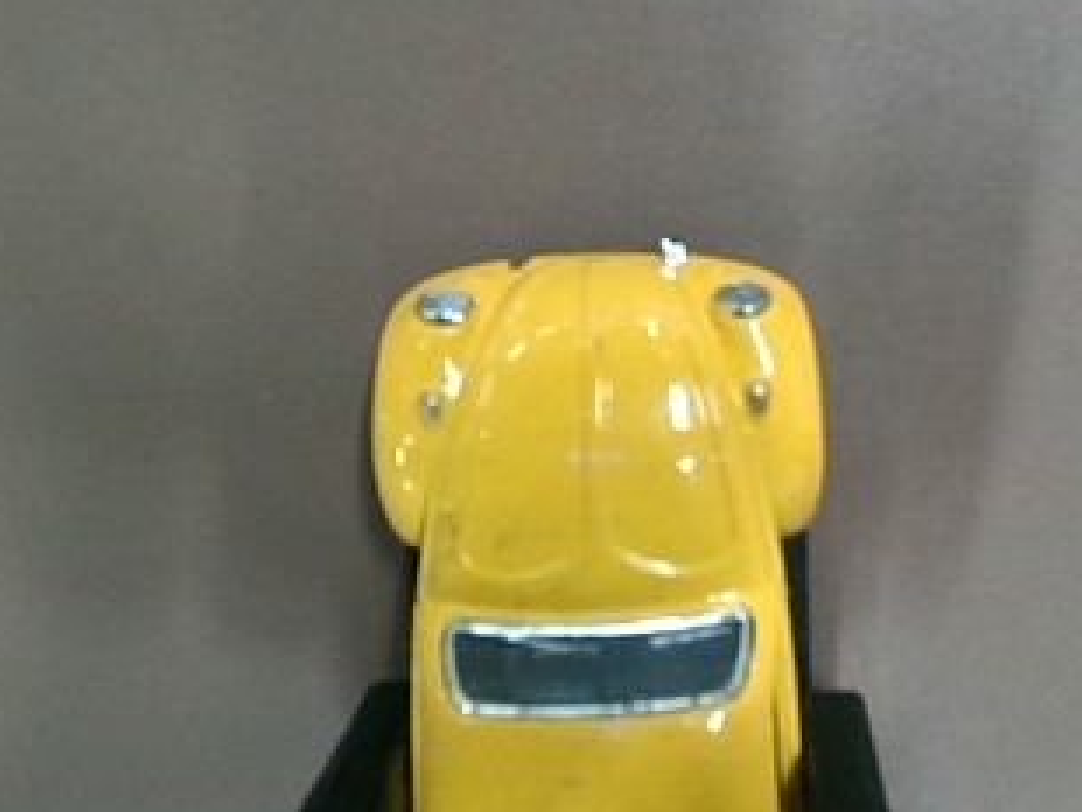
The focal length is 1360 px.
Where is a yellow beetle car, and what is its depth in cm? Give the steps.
Position in the image: (590, 421)
Endpoints: (414, 675), (800, 675)
Size in pixels = 800 - 414 = 386 px
True size ≈ 3.7 cm
Distance = focal length · true size / size in pixels = 1360 · 3.7 / 386 = 13.0 cm
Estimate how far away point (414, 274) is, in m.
0.151
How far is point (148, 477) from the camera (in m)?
0.152
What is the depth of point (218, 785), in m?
0.155
